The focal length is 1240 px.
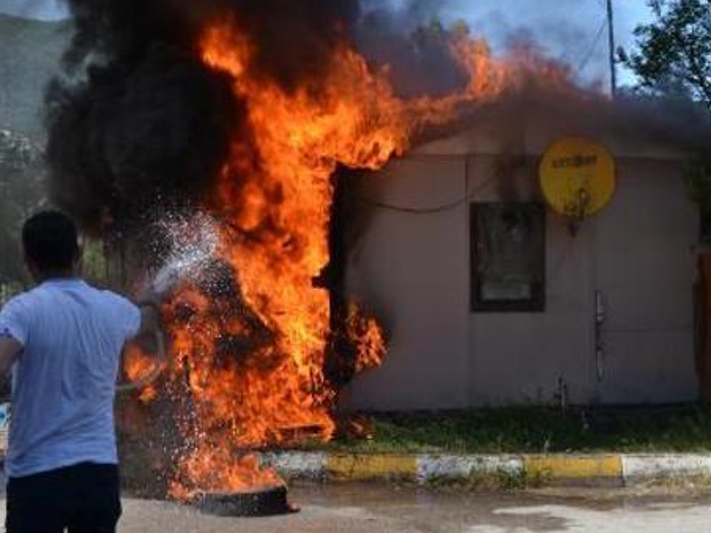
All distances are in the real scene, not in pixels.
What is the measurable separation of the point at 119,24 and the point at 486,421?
4886mm

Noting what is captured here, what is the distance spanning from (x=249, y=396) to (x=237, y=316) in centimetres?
68

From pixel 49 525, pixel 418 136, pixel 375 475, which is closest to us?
pixel 49 525

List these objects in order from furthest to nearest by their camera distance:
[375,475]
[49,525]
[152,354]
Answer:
[375,475]
[152,354]
[49,525]

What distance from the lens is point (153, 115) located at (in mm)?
10199

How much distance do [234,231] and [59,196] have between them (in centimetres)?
229

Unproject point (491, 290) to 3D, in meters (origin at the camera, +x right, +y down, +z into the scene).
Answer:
(1.28, 0.23, 11.67)

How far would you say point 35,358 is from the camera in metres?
3.75

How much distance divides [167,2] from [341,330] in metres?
3.29

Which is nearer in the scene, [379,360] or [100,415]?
[100,415]

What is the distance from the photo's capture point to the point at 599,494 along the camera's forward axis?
28.5ft

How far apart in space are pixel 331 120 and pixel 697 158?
332cm

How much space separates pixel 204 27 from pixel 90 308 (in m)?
7.49

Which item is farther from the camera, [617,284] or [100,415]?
[617,284]

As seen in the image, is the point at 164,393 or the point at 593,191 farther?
the point at 593,191

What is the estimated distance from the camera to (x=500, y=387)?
38.1 feet

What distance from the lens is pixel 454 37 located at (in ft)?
39.4

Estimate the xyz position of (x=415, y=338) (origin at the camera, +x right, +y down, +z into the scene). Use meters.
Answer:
(0.55, 0.66, 11.48)

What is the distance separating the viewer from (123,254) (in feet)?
36.8

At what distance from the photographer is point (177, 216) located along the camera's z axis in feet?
34.3

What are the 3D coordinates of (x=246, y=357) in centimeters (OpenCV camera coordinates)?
(-87, 73, 1005)

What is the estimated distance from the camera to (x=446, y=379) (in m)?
11.5

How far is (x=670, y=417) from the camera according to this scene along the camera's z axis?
11.2m
